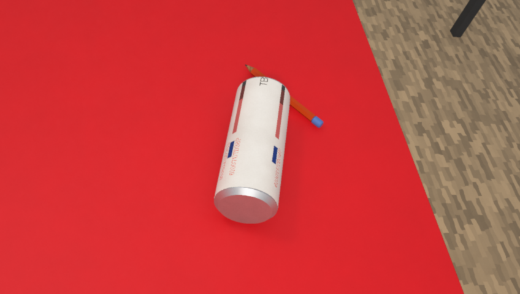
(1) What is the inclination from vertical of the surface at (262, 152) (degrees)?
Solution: 80 degrees
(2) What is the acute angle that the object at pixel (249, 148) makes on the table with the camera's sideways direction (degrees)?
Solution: 83 degrees
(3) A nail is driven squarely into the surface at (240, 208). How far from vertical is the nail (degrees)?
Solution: 90 degrees
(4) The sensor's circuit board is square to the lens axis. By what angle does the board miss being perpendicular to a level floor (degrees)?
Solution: 52 degrees
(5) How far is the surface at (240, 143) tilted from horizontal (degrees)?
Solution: 35 degrees
